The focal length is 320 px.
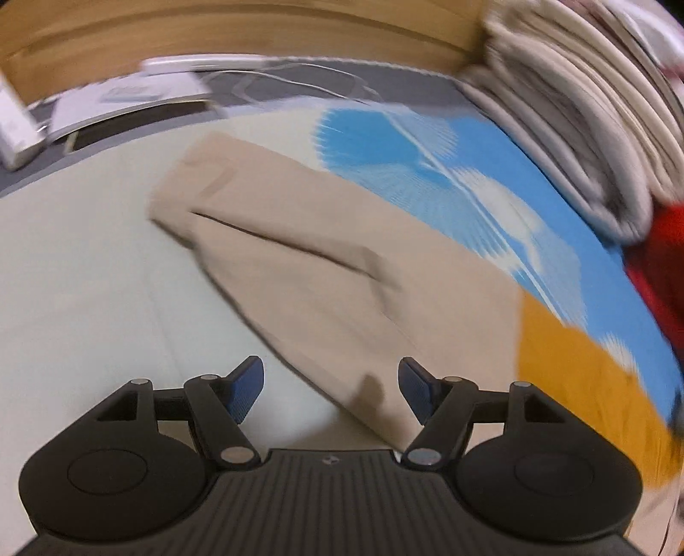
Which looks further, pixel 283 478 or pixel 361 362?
pixel 361 362

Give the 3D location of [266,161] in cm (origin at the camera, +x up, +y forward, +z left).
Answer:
(12.0, 28.6, 6.5)

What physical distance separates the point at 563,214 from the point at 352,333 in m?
0.502

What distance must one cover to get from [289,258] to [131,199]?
0.493ft

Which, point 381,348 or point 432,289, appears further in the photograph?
point 432,289

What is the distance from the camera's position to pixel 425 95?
1.788 feet

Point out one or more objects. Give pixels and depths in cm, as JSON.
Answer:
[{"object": "mustard panel", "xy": [576, 377], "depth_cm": 24.7}, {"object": "beige sleeve", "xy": [299, 256], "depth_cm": 24.1}]

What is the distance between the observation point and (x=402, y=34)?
1.717 ft

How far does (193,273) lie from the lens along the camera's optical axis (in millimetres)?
211

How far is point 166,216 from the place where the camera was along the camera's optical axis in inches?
8.78

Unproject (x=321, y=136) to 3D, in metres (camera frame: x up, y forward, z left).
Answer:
(0.174, 0.342, 0.016)

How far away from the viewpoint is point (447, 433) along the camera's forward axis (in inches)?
2.73

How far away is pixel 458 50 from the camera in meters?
0.615

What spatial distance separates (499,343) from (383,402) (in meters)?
0.130

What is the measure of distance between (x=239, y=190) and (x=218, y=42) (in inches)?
13.39

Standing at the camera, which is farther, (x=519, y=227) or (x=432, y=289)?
(x=519, y=227)

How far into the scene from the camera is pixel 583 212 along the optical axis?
49.9 centimetres

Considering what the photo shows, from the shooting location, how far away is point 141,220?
220 mm
